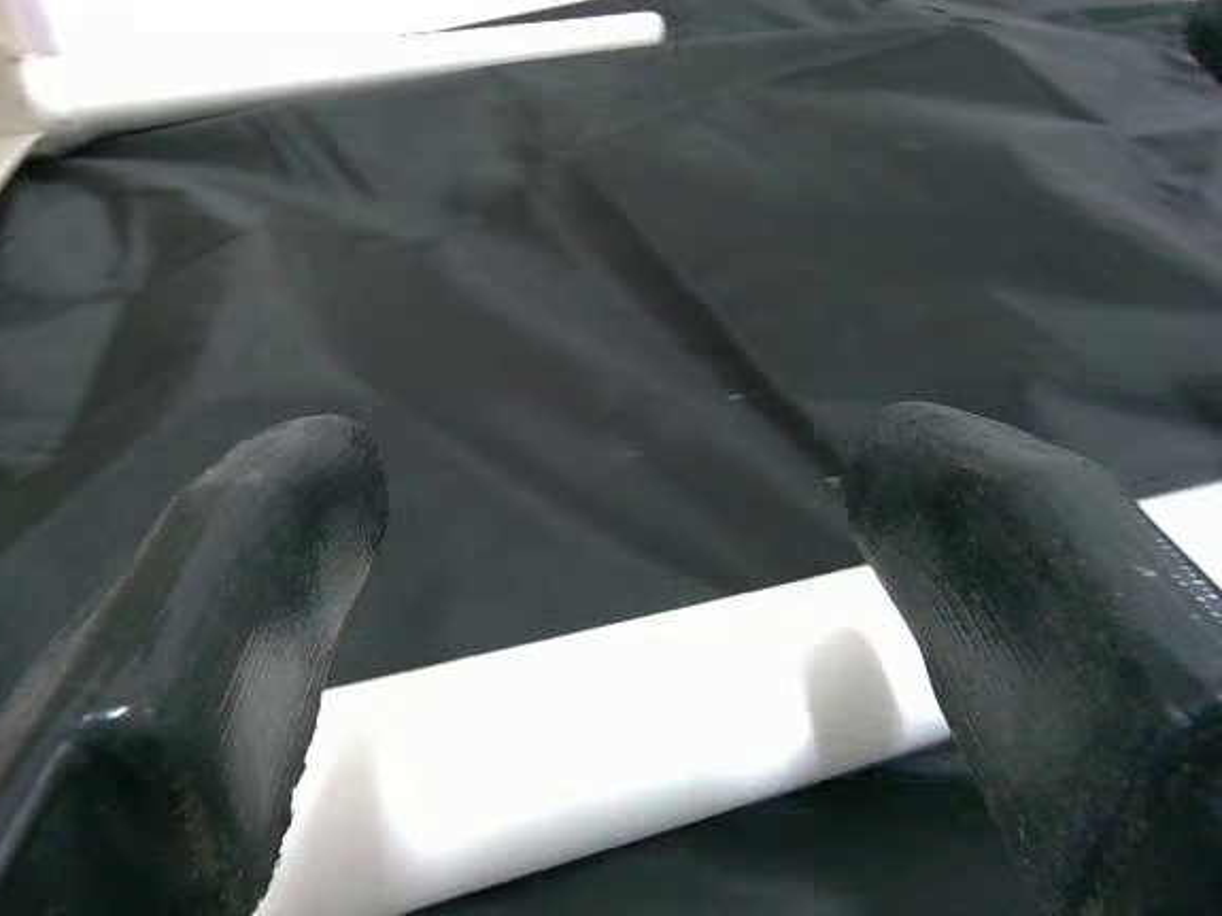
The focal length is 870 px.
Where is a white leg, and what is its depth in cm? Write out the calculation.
Pixel: (585, 734)
Edges: (560, 637), (609, 849)
Apparent size = √((609 − 560)² + (849 − 637)²) = 218 px
Physical size ≈ 3.0 cm
Depth = focal length × physical size / apparent size = 870 × 3.0 / 218 = 12.0 cm
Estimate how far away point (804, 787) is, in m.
0.13
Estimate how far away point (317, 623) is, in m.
0.08
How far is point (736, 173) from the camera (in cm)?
34.9
